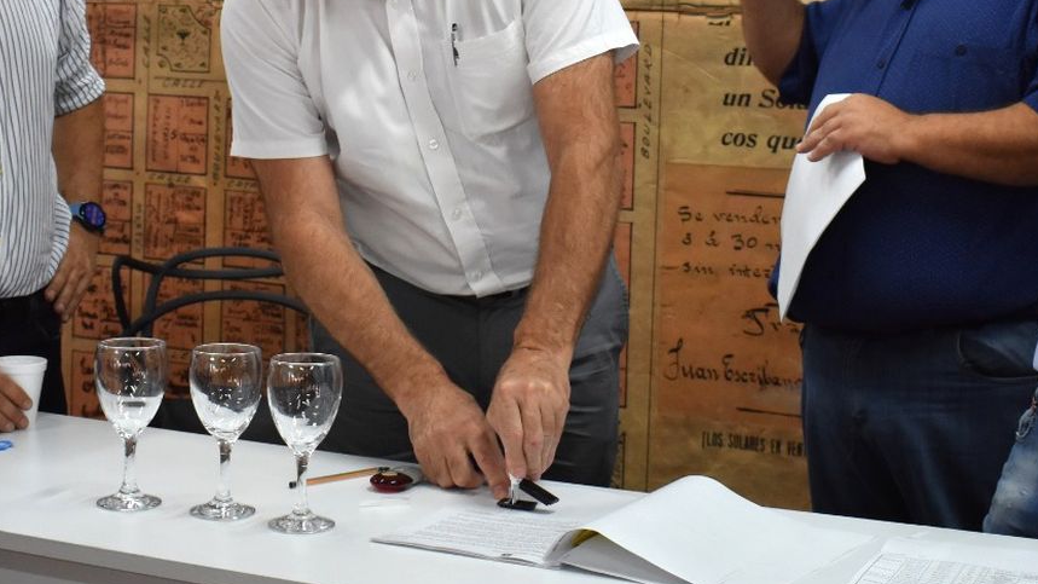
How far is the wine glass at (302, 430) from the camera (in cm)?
165.0
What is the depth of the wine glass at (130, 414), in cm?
171.4
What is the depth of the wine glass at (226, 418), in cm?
166.6
